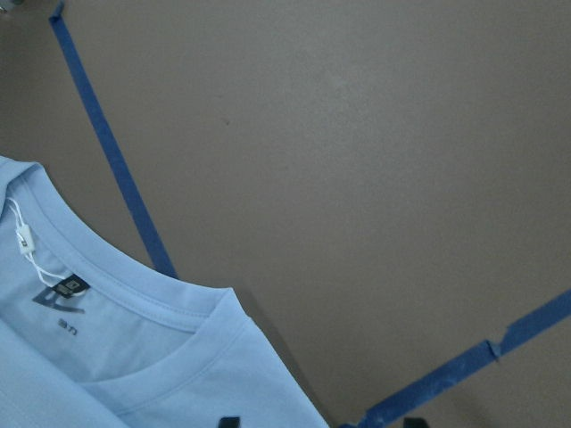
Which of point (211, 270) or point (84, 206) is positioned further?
point (84, 206)

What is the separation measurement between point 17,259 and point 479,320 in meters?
0.267

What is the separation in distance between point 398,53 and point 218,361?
21.3 cm

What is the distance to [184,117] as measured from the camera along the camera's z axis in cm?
27.0

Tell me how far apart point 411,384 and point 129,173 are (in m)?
0.203

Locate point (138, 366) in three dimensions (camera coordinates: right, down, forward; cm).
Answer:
(-8.0, 8.3, 22.2)

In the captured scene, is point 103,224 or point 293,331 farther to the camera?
point 103,224

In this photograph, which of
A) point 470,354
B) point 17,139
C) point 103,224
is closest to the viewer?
point 470,354

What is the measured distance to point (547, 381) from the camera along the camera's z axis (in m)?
0.190

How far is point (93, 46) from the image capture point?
30.1 centimetres

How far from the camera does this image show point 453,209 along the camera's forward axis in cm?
22.3

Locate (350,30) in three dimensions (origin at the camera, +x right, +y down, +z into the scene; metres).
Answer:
(0.042, -0.120, 0.272)

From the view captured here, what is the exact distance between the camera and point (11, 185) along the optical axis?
10.71 inches

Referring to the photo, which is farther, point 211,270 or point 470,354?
point 211,270

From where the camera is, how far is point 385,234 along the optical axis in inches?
8.83

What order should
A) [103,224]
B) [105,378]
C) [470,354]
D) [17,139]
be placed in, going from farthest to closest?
1. [17,139]
2. [103,224]
3. [105,378]
4. [470,354]

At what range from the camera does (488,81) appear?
0.805ft

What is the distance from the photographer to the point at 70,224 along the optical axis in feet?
0.841

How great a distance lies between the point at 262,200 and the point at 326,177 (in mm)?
39

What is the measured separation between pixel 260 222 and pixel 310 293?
50mm

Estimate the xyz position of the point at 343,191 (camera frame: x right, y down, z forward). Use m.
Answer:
(0.032, -0.012, 0.236)

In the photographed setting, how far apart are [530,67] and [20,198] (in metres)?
0.328

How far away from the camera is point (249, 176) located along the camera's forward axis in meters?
0.248
